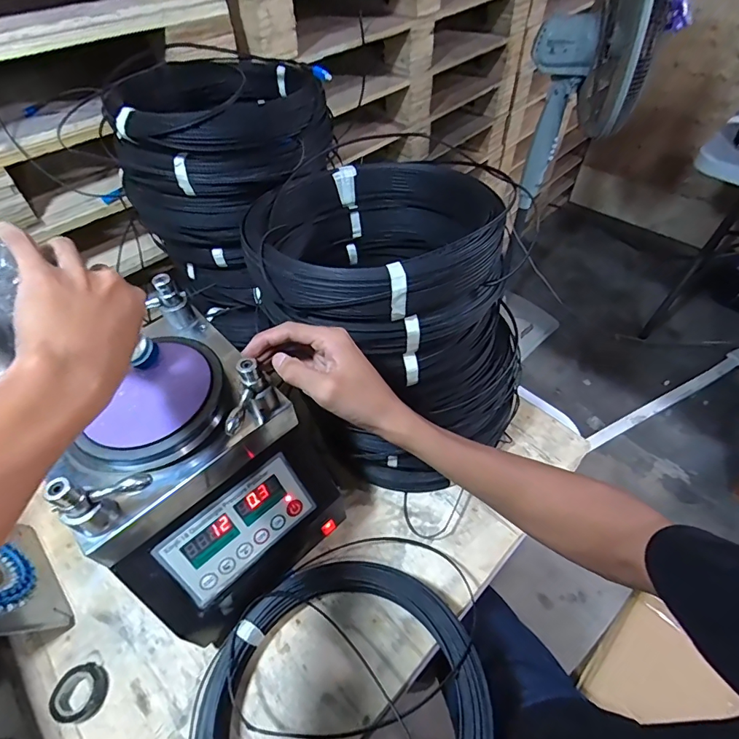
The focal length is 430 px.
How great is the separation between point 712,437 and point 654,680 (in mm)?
1352

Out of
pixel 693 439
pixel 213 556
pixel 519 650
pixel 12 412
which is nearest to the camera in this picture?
pixel 12 412

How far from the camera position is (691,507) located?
4.601 feet

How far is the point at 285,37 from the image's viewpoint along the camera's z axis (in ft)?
2.725

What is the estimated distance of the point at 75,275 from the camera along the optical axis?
12.21 inches

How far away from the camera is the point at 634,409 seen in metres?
1.699

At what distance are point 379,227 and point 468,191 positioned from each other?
0.154m

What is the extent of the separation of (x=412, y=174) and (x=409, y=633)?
579 mm

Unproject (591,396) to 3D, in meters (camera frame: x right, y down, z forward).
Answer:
(0.865, 0.107, 1.695)

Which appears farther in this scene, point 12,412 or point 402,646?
point 402,646

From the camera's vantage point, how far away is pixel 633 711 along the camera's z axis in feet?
1.905

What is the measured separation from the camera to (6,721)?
0.482 metres

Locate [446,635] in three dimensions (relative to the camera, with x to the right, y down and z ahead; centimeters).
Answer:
(8.5, 29.4, 48.1)

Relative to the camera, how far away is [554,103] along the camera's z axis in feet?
3.829

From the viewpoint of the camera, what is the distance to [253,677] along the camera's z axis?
50.5 centimetres

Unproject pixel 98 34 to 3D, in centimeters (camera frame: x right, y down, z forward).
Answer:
(-41.0, -50.6, 65.7)

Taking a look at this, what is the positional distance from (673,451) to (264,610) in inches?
62.85

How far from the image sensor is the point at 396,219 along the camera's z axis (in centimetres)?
63.4

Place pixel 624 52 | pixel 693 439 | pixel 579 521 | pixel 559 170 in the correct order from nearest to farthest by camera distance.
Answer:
pixel 579 521, pixel 624 52, pixel 693 439, pixel 559 170

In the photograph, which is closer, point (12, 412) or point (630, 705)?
point (12, 412)

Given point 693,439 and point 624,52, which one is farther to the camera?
point 693,439

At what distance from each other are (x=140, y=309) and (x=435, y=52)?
114.8 centimetres

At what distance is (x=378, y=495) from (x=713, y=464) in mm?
1519
